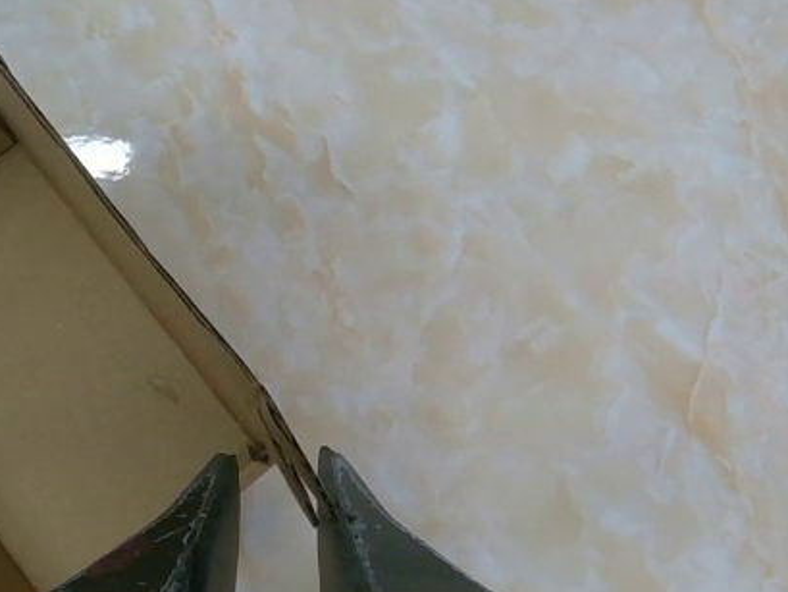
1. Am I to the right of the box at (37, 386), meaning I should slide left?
Yes
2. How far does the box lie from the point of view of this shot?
~9.4 inches
